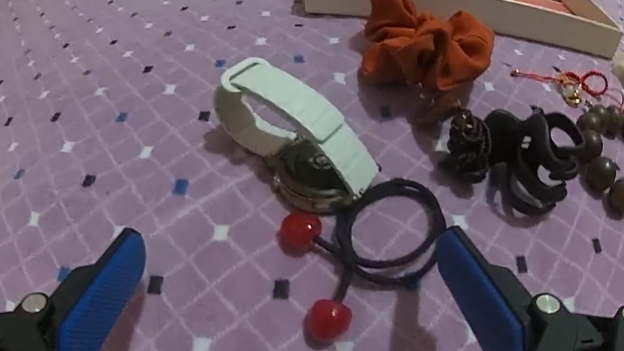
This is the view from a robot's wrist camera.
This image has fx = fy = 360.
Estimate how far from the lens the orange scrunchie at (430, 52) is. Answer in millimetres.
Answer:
171 millimetres
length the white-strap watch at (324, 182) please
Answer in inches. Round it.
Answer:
3 inches
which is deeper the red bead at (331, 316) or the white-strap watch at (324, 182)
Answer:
the white-strap watch
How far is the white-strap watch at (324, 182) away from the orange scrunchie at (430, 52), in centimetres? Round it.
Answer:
9 centimetres
